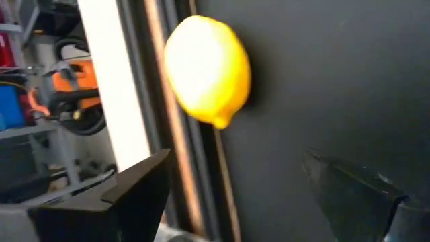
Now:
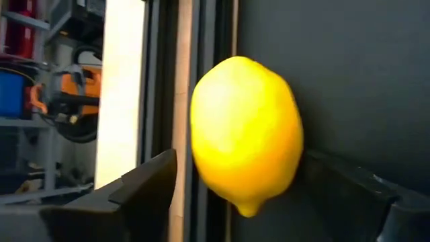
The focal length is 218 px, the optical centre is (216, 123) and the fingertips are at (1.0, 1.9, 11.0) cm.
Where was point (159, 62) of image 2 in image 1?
[138, 36]
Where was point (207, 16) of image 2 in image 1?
out of view
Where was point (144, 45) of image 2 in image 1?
[123, 24]
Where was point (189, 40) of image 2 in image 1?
[156, 11]
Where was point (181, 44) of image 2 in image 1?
[151, 17]
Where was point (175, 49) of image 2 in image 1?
[148, 23]
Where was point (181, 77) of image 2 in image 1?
[158, 45]
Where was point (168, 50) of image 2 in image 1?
[143, 24]
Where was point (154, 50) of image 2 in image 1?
[131, 27]
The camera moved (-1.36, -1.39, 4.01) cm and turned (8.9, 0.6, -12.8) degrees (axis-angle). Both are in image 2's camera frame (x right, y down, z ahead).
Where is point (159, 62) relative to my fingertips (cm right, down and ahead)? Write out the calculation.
Match in image 1: (138, 36)
Lens distortion: small
Without the rotation = (138, 36) rotated by (-8.9, -0.6, 12.8) degrees = (156, 58)
Shift in y = 58 - 62 = -4 px, too small to triangulate
Depth ≈ 15.3 cm
Right of the camera = (x - centre x) · depth / focal length = (159 - 216) · 15.3 / 218 = -4.0 cm
Down from the camera = (y - centre y) · depth / focal length = (62 - 123) · 15.3 / 218 = -4.3 cm
Offset = (right, down, depth) - fingertips = (-4.0, -4.3, 15.3) - (1.0, 1.9, 11.0) = (-5.0, -6.2, 4.3) cm
Between the fingers? no
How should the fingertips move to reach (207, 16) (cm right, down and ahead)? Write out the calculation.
Match in image 1: out of view, so can't triangulate
Depth ≈ 12.5 cm
Right of the camera = (x - centre x) · depth / focal length = (207 - 216) · 12.5 / 218 = -0.5 cm
Down from the camera = (y - centre y) · depth / focal length = (16 - 123) · 12.5 / 218 = -6.1 cm
Offset = (right, down, depth) - fingertips = (-0.5, -6.1, 12.5) - (1.0, 1.9, 11.0) = (-1.5, -8.0, 1.5) cm
Between the fingers? no
